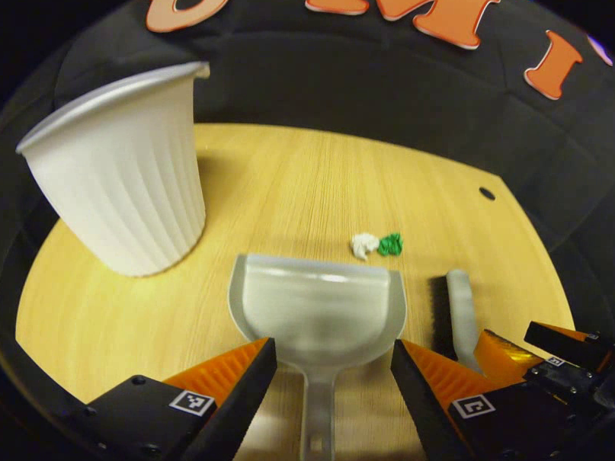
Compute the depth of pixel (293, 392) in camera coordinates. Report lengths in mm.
178 millimeters.
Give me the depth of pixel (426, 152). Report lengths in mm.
It's roughly 563 millimeters from the lens.
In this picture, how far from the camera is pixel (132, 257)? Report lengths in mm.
I'd say 212 millimeters.
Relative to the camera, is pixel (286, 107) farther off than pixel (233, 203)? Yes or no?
Yes.
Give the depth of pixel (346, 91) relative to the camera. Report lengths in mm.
Around 448 millimeters.
